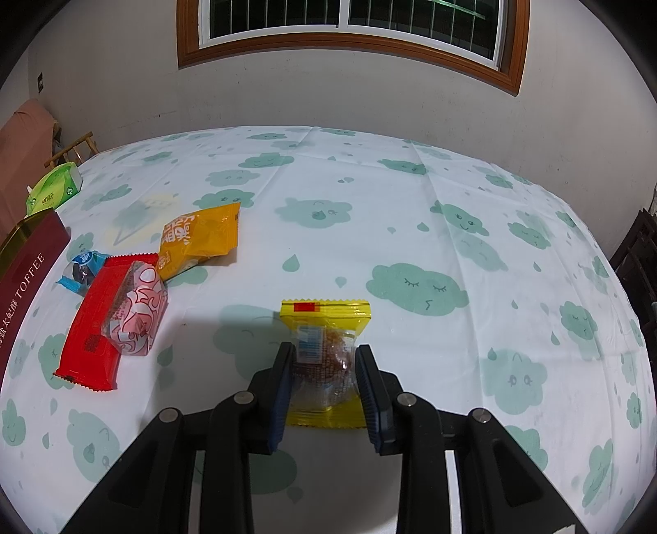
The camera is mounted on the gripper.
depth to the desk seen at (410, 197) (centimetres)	24.3
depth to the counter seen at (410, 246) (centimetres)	19.1
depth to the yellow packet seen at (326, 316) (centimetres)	11.2
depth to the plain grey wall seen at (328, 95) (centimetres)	82.8
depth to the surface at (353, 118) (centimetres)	89.1
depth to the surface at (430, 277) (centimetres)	17.0
